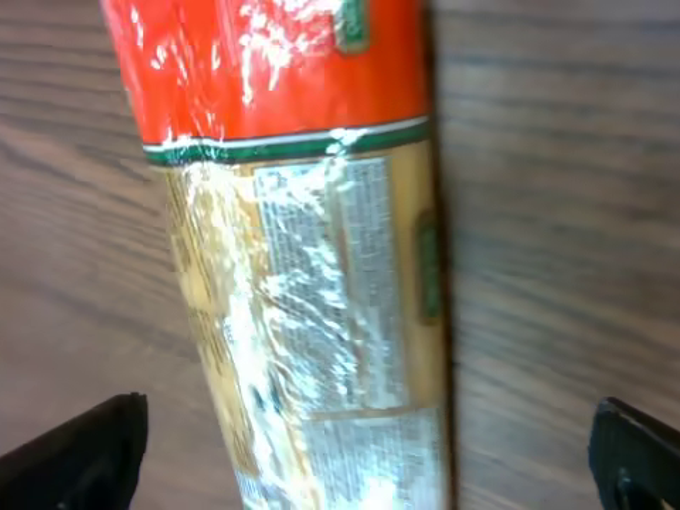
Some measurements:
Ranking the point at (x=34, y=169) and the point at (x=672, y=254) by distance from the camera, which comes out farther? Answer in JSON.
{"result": "point at (x=34, y=169)"}
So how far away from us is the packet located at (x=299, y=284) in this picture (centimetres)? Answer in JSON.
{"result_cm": 12.6}
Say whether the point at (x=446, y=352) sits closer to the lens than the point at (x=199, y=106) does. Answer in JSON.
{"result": false}
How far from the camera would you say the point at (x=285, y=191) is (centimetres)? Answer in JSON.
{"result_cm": 11.7}
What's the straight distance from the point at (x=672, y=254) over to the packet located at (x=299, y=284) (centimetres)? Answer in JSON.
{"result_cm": 10.1}
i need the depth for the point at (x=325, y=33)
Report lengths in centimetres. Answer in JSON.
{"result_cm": 10.2}
